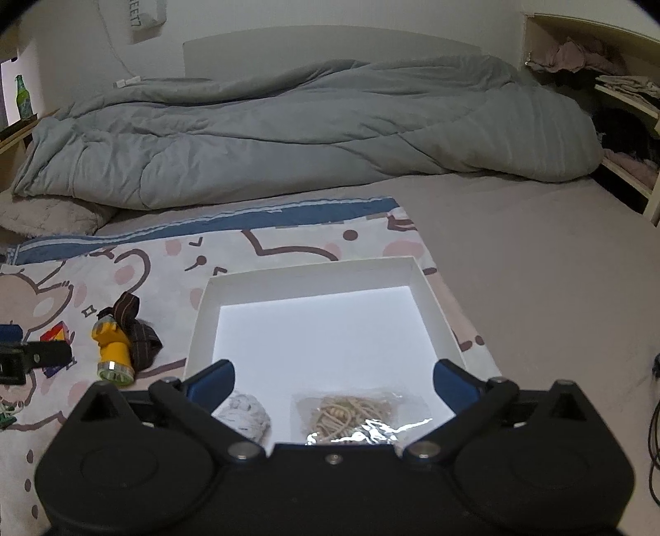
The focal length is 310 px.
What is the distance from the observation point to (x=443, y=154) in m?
0.67

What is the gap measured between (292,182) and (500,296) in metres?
0.47

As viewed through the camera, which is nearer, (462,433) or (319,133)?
(462,433)

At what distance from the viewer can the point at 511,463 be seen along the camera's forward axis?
0.151 feet

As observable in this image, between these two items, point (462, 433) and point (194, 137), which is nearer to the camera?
point (462, 433)

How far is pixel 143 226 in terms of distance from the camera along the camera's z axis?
58.1cm

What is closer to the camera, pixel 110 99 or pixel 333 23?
pixel 110 99

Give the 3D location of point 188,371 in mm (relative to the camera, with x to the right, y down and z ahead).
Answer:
(-148, 85, 271)

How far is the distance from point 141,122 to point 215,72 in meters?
0.42

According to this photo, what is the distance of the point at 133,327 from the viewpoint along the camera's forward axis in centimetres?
32.0

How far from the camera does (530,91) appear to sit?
74.4cm

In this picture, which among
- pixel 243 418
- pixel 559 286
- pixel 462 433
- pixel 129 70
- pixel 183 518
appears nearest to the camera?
pixel 183 518

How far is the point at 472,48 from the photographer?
886mm

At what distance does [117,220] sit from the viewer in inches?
24.29

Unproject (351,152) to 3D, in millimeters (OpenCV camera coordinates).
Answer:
(32, -298, 641)

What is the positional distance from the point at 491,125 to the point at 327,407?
801mm

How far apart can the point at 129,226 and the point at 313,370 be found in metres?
0.58

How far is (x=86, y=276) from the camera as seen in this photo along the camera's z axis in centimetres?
42.6

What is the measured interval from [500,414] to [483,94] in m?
1.03

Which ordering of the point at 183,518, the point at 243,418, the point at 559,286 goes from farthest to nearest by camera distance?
1. the point at 559,286
2. the point at 243,418
3. the point at 183,518

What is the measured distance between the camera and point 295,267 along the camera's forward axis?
0.38m

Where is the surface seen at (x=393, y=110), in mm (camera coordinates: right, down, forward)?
(134, -419, 639)

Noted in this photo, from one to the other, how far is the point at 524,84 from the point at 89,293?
142.2cm
